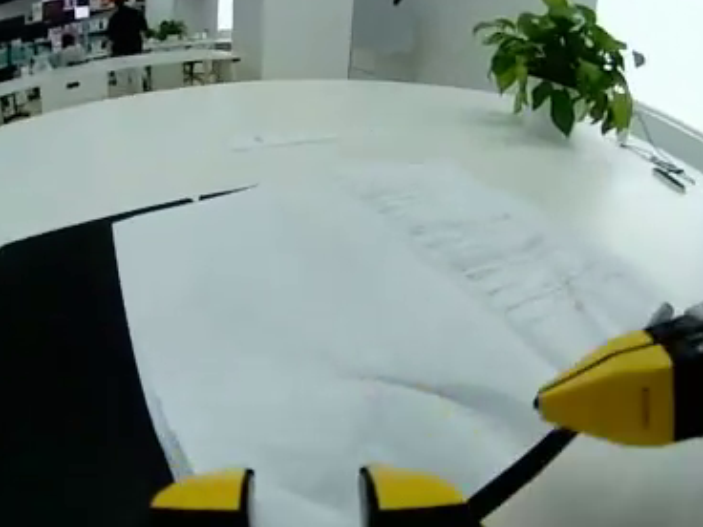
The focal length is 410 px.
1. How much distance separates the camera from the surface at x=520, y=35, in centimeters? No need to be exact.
It's 76 cm away.
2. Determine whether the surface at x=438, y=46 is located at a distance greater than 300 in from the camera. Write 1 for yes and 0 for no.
0
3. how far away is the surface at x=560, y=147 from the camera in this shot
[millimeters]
It's about 734 mm away.
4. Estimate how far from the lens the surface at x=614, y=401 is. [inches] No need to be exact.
The camera is 4 in from the surface at x=614, y=401.
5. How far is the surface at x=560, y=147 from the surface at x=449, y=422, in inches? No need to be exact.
Close to 30 in.
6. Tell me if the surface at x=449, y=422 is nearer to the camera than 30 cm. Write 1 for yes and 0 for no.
1
